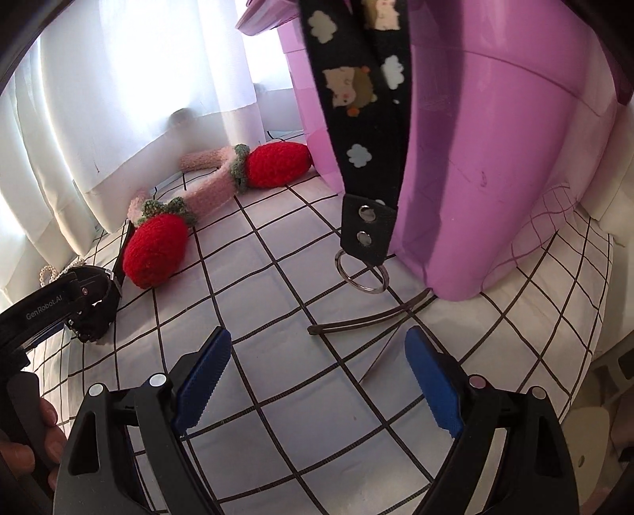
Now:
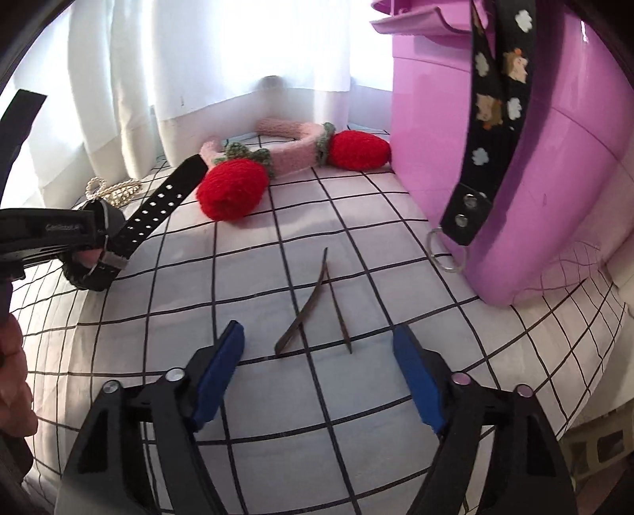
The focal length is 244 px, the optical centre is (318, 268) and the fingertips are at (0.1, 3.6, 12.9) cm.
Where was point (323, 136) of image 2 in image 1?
[235, 162]
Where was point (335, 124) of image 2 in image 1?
[248, 142]
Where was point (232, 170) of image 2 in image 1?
[148, 233]
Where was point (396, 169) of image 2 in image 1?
[320, 171]
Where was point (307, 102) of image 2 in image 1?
[218, 126]
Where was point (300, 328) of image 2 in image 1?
[248, 384]
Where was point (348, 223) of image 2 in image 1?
[276, 253]
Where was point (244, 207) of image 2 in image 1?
[167, 268]
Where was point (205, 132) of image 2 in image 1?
[130, 189]
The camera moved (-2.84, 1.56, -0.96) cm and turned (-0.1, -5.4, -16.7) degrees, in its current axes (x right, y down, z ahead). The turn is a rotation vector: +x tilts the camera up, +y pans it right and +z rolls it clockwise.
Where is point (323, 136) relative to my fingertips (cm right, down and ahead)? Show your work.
Match in image 1: (235, 162)
Lens distortion: too large to triangulate
Estimated depth ~ 20.7 cm
Right of the camera ~ 0.5 cm
Down from the camera ~ -12.5 cm
From the fingertips = (right, down, depth) - fingertips = (0.5, -12.5, 20.7) - (0.1, 3.6, 12.9) = (0.4, -16.1, 7.8) cm
Between the fingers? no
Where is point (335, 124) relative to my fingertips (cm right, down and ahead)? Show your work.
Match in image 1: (248, 142)
Lens distortion: too large to triangulate
Estimated depth ~ 24.6 cm
Right of the camera ~ 2.0 cm
Down from the camera ~ -16.7 cm
From the fingertips = (right, down, depth) - fingertips = (2.0, -16.7, 24.6) - (0.1, 3.6, 12.9) = (1.9, -20.3, 11.7) cm
Between the fingers? no
